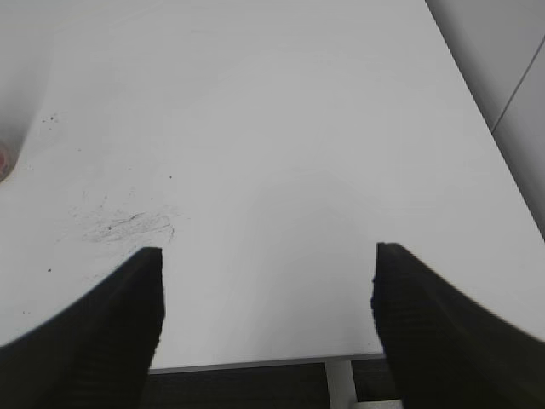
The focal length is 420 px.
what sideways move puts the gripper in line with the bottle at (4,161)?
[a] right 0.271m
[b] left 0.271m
[b]
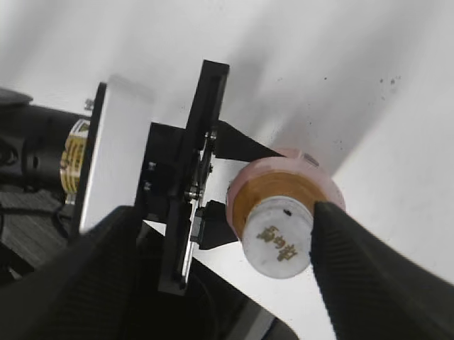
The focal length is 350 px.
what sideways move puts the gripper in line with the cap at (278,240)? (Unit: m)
Right 0.020m
